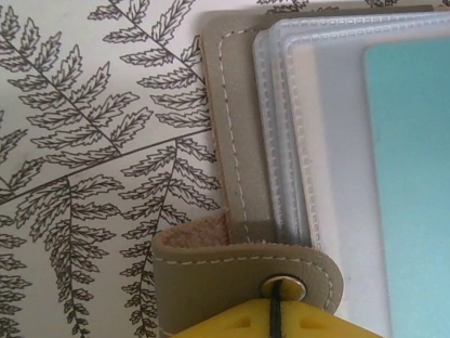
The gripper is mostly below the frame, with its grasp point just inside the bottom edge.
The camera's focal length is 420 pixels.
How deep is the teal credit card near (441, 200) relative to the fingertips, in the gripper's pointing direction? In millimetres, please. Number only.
15
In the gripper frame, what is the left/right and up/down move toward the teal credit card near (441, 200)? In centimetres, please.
3.9 to the right / 2.3 up
